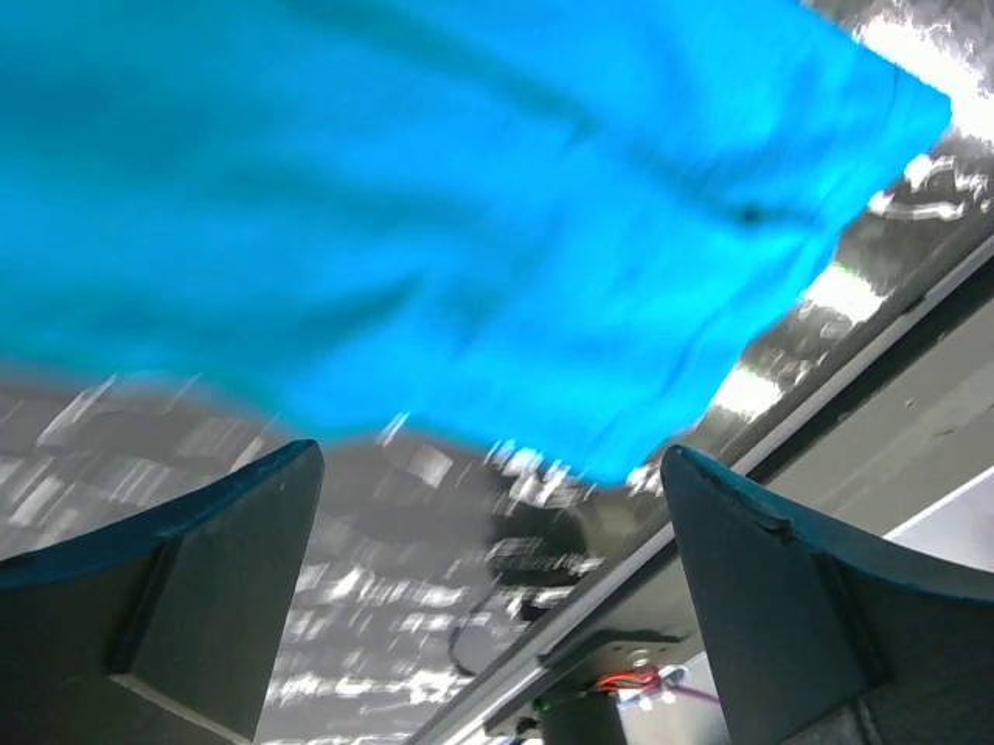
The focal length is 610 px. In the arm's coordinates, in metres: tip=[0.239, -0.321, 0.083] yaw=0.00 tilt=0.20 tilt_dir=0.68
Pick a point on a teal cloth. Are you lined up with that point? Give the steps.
Teal cloth: pixel (519, 221)
Where the gripper would land: (467, 327)
Error right in the image ≈ 0.015 m
Error up in the image ≈ 0.037 m
Image right, in the arm's axes = (cos(yaw), sin(yaw)) = (cos(0.00), sin(0.00)) = (1.000, 0.000)
Image up, in the arm's axes = (-sin(yaw), cos(yaw)) = (0.000, 1.000)
Move = error right * image right + error up * image up = 0.015 * (1.000, 0.000) + 0.037 * (0.000, 1.000) = (0.015, 0.037) m
Goal = tip + move = (0.239, -0.321) + (0.015, 0.037) = (0.254, -0.284) m
Distance to move = sqrt(0.015^2 + 0.037^2) = 0.040 m
Lined up (within 0.02 m)? 0.040 >= 0.02, so no
